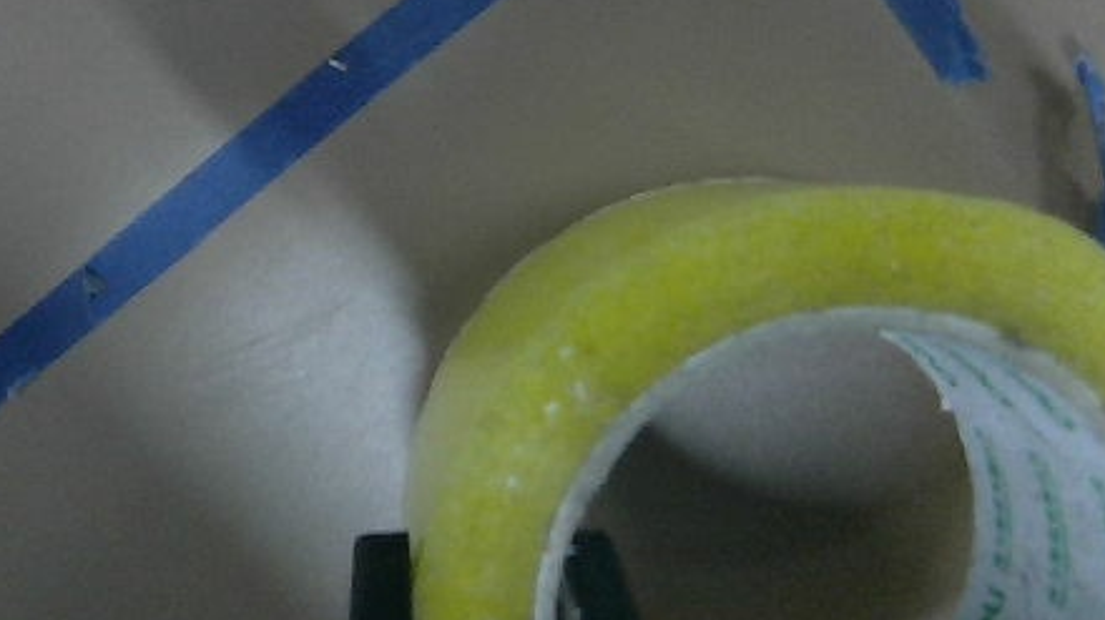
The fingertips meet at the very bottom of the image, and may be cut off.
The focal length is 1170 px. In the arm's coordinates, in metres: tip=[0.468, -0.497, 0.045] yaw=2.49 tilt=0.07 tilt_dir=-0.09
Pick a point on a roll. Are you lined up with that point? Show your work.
Roll: pixel (1056, 355)
Spot straight below the gripper: (481, 609)
Gap right in the picture ≈ 0.067 m
Gap up in the picture ≈ 0.040 m
Picture right, in the arm's axes = (cos(yaw), sin(yaw)) = (cos(2.49), sin(2.49)) = (-0.795, 0.606)
Picture up, in the arm's axes = (-sin(yaw), cos(yaw)) = (-0.606, -0.795)
Move = gap right * picture right + gap up * picture up = 0.067 * (-0.795, 0.606) + 0.040 * (-0.606, -0.795) = (-0.078, 0.009) m
New position = tip + move = (0.468, -0.497) + (-0.078, 0.009) = (0.390, -0.488) m
Length of the move = sqrt((-0.078)^2 + 0.009^2) = 0.079 m
Lined up (within 0.02 m)? 0.079 >= 0.02, so no
